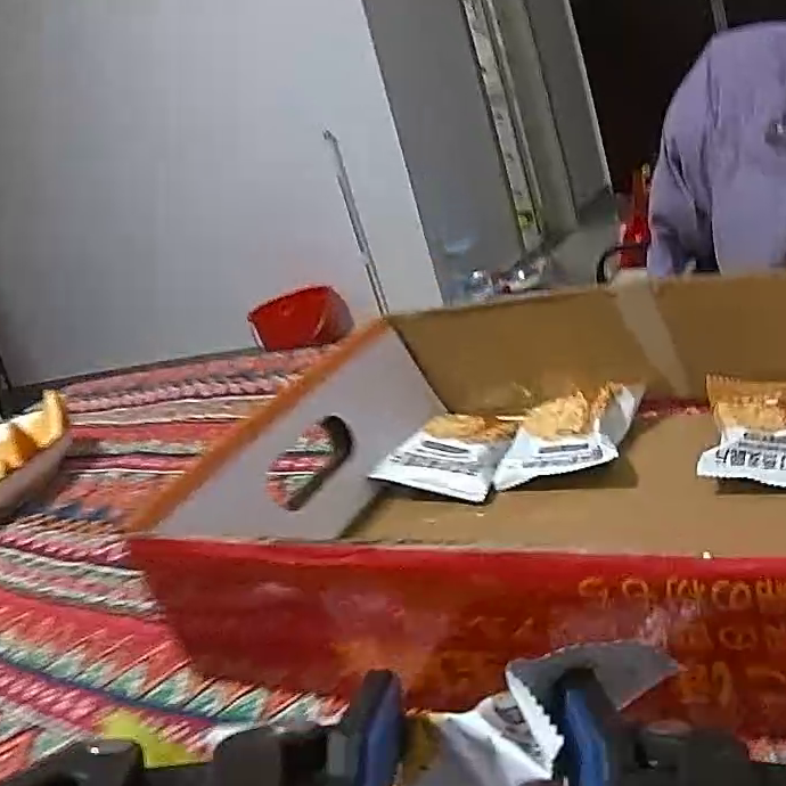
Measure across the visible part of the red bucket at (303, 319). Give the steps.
True size: about 34.3 cm
Edge pixels: (257, 337), (347, 305)
Apparent size = sqrt((347 - 257)^2 + (337 - 305)^2) = 96 px
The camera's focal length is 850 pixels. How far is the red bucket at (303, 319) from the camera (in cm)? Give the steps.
Depth = focal length * true size / apparent size = 850 * 34.3 / 96 = 303.7 cm
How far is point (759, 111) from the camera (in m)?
0.978
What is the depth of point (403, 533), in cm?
38.6
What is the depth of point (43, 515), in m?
0.523
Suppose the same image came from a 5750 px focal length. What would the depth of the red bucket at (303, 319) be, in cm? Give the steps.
Depth = focal length * true size / apparent size = 5750 * 34.3 / 96 = 2054.4 cm
